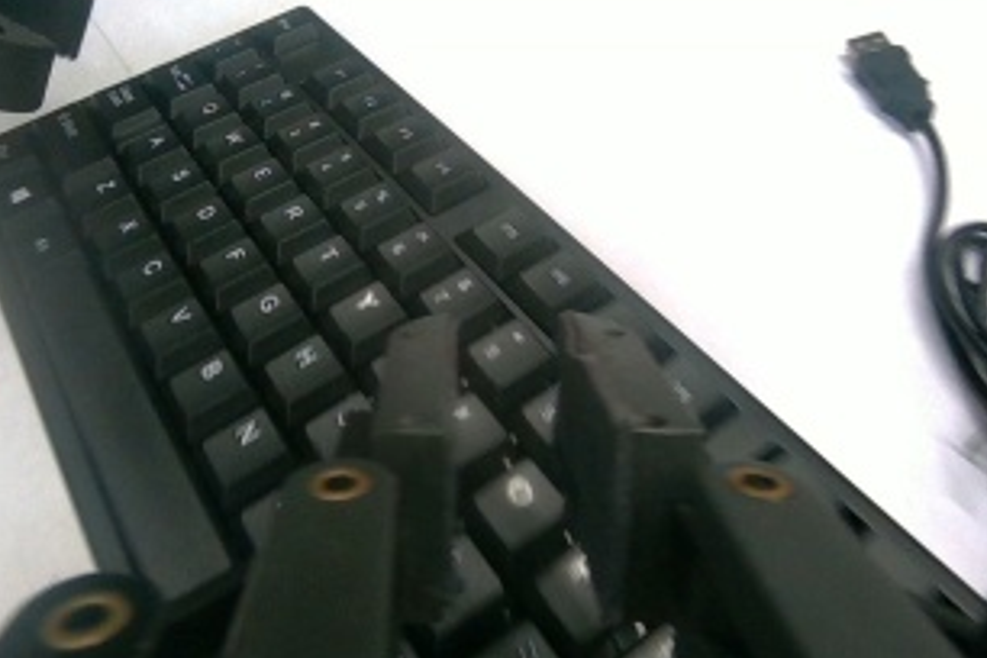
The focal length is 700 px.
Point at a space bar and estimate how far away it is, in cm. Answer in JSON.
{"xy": [166, 530], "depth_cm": 13.5}
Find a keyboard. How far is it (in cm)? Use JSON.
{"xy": [243, 211], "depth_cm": 18.6}
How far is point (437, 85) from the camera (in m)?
0.24
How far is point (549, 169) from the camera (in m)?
0.22
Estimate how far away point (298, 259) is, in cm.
17.1
